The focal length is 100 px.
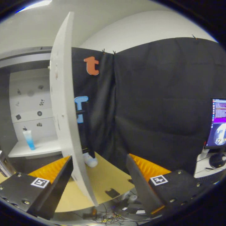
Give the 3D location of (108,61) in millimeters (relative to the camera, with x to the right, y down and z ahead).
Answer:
(-35, -798, 1236)

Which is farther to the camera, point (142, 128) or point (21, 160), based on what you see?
point (142, 128)

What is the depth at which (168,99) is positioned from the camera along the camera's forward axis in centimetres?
81.8

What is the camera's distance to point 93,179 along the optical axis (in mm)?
623

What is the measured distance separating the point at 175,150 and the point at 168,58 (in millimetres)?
964

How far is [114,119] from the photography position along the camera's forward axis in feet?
4.428

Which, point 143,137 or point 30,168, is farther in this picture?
point 143,137

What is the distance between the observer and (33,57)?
35.5cm

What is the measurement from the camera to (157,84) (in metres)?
0.876

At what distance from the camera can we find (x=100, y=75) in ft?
3.851

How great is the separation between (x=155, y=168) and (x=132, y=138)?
1.115 meters

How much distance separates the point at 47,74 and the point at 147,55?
0.980 metres

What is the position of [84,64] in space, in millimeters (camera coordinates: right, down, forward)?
(-306, -635, 1020)

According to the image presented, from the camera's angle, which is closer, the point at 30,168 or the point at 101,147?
the point at 30,168

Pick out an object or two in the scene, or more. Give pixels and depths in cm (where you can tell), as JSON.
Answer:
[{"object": "cabinet shelf", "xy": [44, 147], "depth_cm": 47.4}, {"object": "open cabinet door", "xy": [64, 103]}, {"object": "bottle", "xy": [29, 139], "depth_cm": 41.1}]

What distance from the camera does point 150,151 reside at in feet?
3.241

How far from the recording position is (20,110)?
523mm

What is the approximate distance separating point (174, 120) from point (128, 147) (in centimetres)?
69.5
